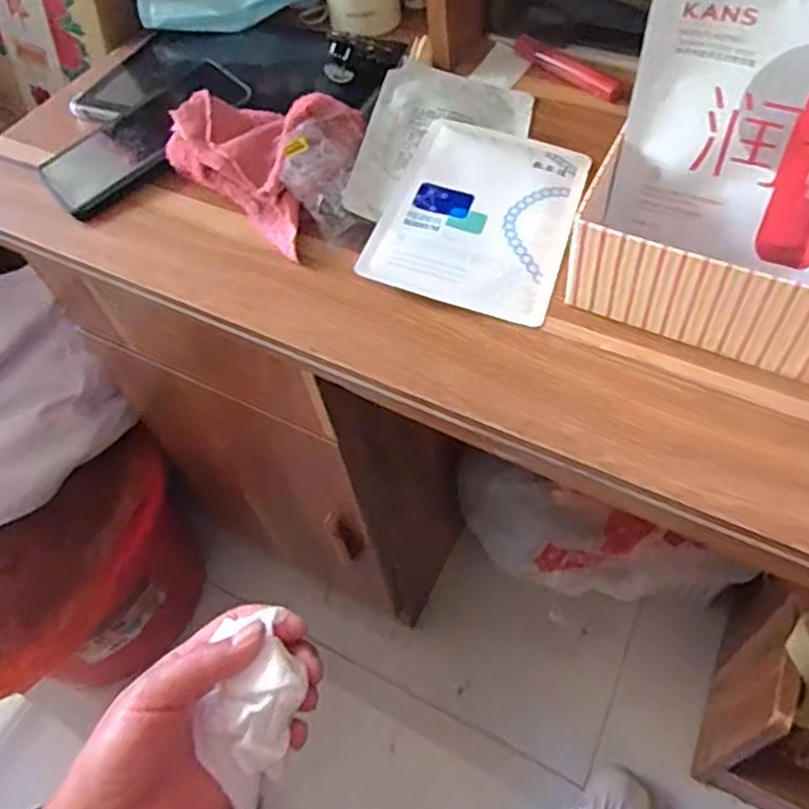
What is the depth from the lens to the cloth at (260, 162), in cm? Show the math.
Edge pixels: (184, 101), (339, 194)
True size parallel to the image plane ≈ 12.6 cm
Apparent size = √((339 − 184)² + (194 − 101)²) = 181 px
Focal length ≈ 710 px
Distance from the camera = focal length × true size ÷ apparent size = 710 × 12.6 ÷ 181 = 49.4 cm
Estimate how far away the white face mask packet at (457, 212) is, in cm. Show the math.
Edge pixels: (390, 194), (566, 249)
True size parallel to the image plane ≈ 12.1 cm
Apparent size = √((566 − 390)² + (249 − 194)²) = 184 px
Distance from the camera = focal length × true size ÷ apparent size = 710 × 12.1 ÷ 184 = 46.7 cm
